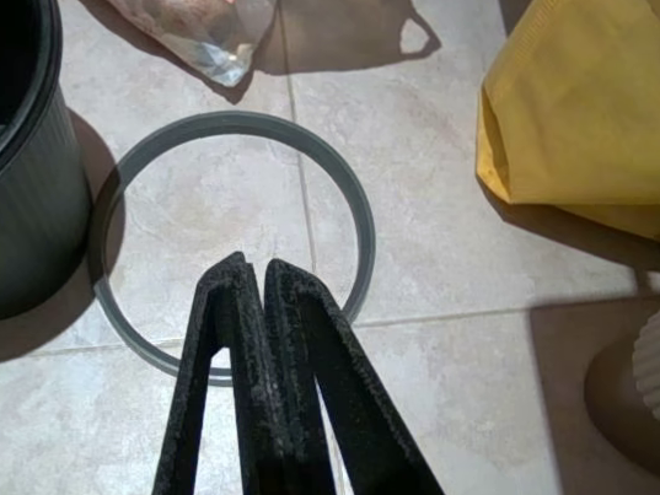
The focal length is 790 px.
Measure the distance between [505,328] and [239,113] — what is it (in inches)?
12.33

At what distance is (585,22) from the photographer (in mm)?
601

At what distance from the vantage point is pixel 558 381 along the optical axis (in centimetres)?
70.4

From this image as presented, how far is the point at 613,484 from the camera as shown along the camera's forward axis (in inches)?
26.67

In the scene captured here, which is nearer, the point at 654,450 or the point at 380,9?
the point at 654,450

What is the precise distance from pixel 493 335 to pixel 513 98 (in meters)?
0.20

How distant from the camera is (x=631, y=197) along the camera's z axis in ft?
2.13

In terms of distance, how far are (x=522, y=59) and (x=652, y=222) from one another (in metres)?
0.17

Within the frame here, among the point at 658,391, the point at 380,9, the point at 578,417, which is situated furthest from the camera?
the point at 380,9

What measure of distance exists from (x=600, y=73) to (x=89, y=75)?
0.45 metres

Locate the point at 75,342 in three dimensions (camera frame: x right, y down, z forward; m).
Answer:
(-0.226, 0.083, 0.669)

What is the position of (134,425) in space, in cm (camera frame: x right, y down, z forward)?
(-16.8, 15.2, 64.9)

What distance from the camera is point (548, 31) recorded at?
63.6 cm

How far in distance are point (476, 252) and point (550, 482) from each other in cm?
20.6

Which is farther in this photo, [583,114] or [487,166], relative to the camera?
[487,166]

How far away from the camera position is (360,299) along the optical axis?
70.6 centimetres

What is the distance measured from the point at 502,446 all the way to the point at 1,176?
1.498ft

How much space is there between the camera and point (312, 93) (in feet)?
2.54

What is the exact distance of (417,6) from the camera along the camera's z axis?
819 millimetres

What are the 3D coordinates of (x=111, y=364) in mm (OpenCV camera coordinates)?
(-193, 102, 665)

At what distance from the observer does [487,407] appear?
27.12 inches

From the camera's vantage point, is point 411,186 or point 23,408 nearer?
point 23,408

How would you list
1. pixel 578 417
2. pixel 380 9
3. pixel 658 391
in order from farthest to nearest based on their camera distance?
1. pixel 380 9
2. pixel 578 417
3. pixel 658 391
